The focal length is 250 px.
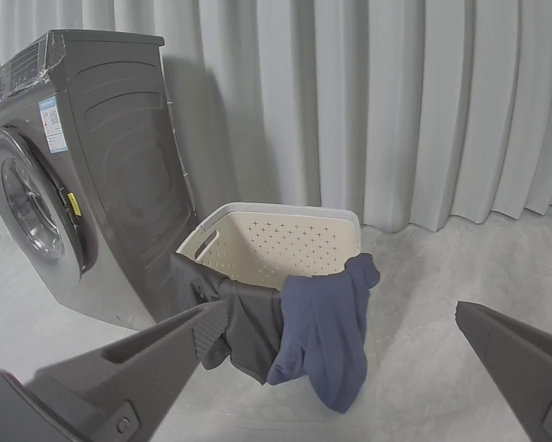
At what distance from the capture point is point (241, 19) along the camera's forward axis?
676 mm

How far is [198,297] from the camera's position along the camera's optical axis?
1.563 ft

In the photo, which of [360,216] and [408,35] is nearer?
[408,35]

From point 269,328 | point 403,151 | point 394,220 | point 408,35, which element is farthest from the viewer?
point 394,220

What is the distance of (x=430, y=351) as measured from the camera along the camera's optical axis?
555 millimetres

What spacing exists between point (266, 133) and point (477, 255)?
3.176 ft

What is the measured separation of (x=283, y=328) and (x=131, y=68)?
711mm

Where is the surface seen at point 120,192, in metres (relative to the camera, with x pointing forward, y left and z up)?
(0.576, 0.384, 0.056)

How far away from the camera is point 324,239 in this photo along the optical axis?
64.1cm

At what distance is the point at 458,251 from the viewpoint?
820 millimetres

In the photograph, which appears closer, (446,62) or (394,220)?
(446,62)

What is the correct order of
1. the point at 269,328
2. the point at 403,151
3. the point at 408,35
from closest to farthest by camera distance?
1. the point at 269,328
2. the point at 408,35
3. the point at 403,151

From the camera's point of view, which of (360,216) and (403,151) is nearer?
(403,151)

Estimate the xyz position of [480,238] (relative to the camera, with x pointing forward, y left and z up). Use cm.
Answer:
(84.5, -86.6, -10.7)

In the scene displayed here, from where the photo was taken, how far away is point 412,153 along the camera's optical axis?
81.6 cm

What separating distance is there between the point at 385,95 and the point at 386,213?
0.477m

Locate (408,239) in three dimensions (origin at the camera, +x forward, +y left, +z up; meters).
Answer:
(0.954, -0.549, -0.090)

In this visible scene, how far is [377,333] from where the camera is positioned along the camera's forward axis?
2.130 ft

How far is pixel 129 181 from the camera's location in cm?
60.4

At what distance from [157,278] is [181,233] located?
7.23 inches

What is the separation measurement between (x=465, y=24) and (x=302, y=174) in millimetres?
804

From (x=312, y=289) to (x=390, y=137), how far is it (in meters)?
0.660

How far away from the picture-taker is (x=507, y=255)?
72.1 cm
